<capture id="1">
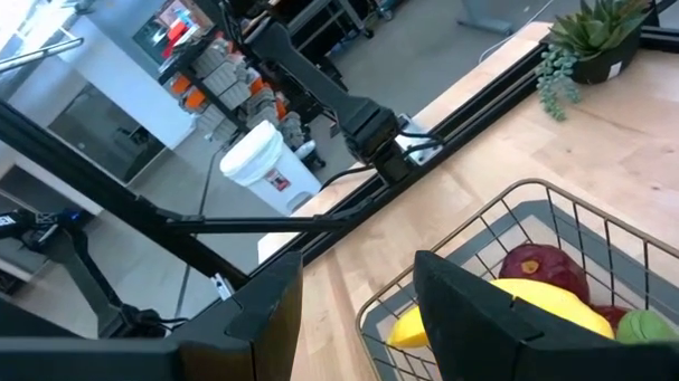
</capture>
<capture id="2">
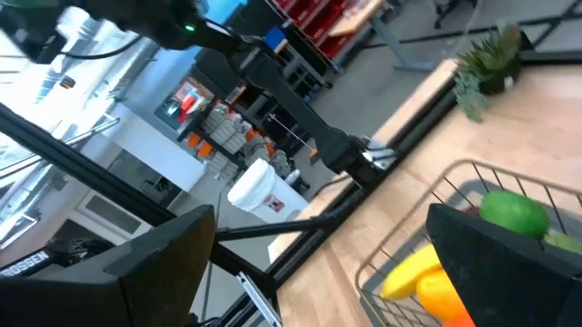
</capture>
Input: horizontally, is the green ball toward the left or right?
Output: Right
